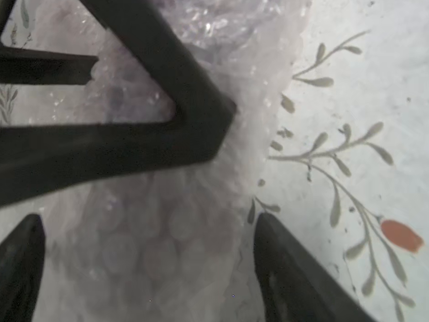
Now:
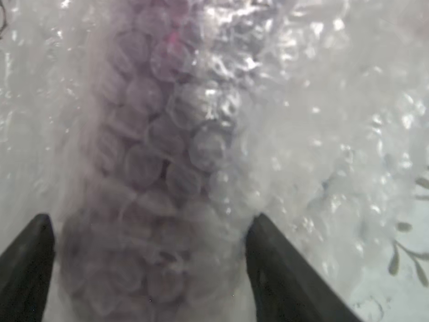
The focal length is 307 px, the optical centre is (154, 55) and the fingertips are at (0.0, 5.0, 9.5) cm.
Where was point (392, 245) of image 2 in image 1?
[251, 198]
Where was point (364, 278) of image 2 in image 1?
[234, 228]
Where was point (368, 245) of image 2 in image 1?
[237, 200]
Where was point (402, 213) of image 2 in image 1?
[258, 171]
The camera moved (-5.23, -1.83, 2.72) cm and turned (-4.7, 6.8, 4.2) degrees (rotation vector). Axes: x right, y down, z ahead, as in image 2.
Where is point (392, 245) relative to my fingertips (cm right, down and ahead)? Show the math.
Match in image 1: (251, 198)
Lens distortion: small
With the camera's turn undone = (251, 198) rotated by (4.7, -6.8, -4.2) degrees = (218, 159)
Shift in x = 218 - 392 = -174 px
Pixels from centre = 218 - 154 = 64 px
Depth = (focal length * move right - pixels from centre * move ahead) / shift = (307 * (-5.23) - 64 * 2.72) / (-174) = (-1605.61 - 174.08) / (-174) = -1779.69 / (-174) = 10.2 cm
Right of the camera ≈ 8.0 cm
Down from the camera ≈ 5.9 cm
Offset = (right, down, depth) - fingertips = (8.0, 5.9, 10.2) - (0.0, 5.0, 9.5) = (8.0, 0.9, 0.7) cm
Between the fingers? no
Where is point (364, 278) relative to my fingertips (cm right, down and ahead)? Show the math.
Match in image 1: (234, 228)
Lens distortion: small
With the camera's turn undone = (234, 228) rotated by (4.7, -6.8, -4.2) degrees = (204, 188)
Shift in x = 204 - 364 = -160 px
Pixels from centre = 204 - 154 = 50 px
Depth = (focal length * move right - pixels from centre * move ahead) / shift = (307 * (-5.23) - 50 * 2.72) / (-160) = (-1605.61 - 136) / (-160) = -1741.61 / (-160) = 10.9 cm
Right of the camera ≈ 7.5 cm
Down from the camera ≈ 7.4 cm
Offset = (right, down, depth) - fingertips = (7.5, 7.4, 10.9) - (0.0, 5.0, 9.5) = (7.5, 2.4, 1.4) cm
Between the fingers? no
